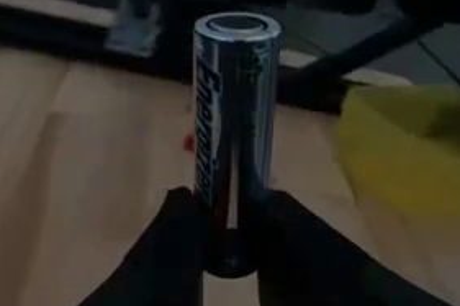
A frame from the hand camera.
When carrying the yellow bin at (434, 157) past obstacles, does the arm need more clearance than with the battery at (238, 35)?
A: no
B: yes
B
Which of the yellow bin at (434, 157) or the battery at (238, 35) could be photographed in full against the smaller backdrop?
A: the battery
B: the yellow bin
A
